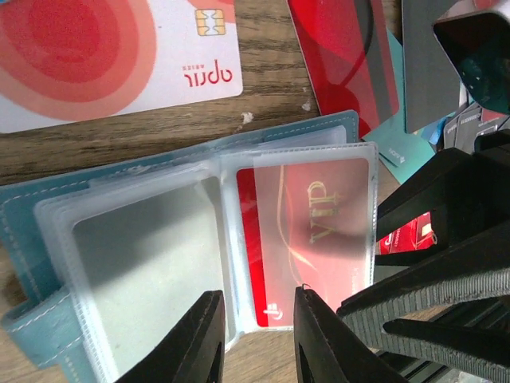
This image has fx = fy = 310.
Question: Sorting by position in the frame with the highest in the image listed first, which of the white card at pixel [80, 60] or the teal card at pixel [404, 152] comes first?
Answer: the white card

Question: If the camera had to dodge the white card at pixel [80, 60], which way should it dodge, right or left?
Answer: right

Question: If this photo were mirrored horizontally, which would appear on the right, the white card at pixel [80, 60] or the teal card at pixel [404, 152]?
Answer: the white card

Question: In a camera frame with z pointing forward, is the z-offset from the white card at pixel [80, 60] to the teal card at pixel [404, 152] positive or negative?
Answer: positive

